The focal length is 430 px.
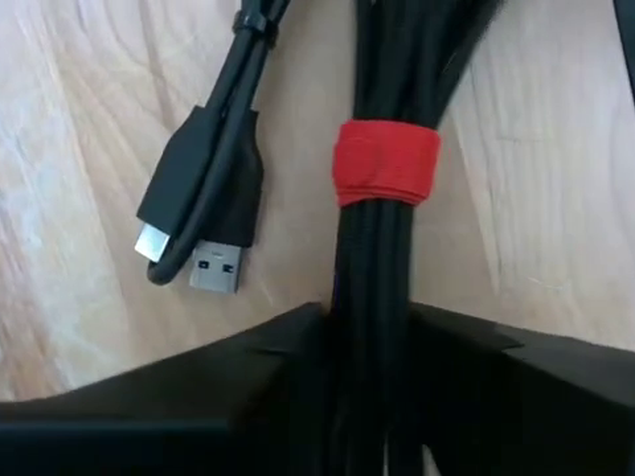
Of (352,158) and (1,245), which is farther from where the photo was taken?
(1,245)

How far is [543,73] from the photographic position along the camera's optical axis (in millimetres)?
107

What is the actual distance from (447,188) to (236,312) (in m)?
0.063

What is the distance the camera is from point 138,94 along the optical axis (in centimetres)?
10.9

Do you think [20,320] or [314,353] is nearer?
[314,353]

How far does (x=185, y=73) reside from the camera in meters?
0.109

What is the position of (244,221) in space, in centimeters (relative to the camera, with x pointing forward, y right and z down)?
(10.3, -1.8, -0.4)

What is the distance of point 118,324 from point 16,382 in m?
0.032

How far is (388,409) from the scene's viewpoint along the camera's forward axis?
8.6 cm

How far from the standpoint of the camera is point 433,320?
0.261ft

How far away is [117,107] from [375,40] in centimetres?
6.7

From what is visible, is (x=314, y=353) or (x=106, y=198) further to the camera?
(x=106, y=198)

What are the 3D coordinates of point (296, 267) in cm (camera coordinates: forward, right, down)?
(11.0, -0.5, 0.8)

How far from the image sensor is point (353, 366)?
0.089m

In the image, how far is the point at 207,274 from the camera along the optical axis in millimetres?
105

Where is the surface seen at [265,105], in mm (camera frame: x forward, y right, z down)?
(108, -13, -33)

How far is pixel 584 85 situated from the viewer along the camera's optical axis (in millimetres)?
107

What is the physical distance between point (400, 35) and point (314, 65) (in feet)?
0.084

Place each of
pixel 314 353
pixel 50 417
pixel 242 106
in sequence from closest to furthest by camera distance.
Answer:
1. pixel 50 417
2. pixel 314 353
3. pixel 242 106

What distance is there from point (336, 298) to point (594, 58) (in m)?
0.088

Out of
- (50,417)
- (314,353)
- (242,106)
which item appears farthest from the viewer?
(242,106)

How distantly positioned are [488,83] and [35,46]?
11.6 cm

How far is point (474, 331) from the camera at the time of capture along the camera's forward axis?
2.80 inches
